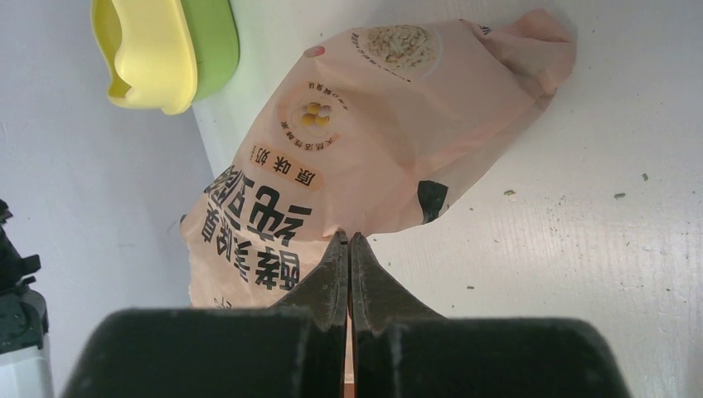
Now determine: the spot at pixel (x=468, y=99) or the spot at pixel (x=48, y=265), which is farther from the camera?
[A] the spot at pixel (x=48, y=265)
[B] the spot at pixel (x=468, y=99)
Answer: [A] the spot at pixel (x=48, y=265)
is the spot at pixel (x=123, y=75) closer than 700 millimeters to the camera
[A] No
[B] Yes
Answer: [B] Yes
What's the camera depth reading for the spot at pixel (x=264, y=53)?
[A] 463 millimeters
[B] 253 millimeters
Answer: [A] 463 millimeters
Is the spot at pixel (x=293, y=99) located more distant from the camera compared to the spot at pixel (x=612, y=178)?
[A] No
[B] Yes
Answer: [A] No
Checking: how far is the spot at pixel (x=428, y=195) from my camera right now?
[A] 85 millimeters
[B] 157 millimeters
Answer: [B] 157 millimeters
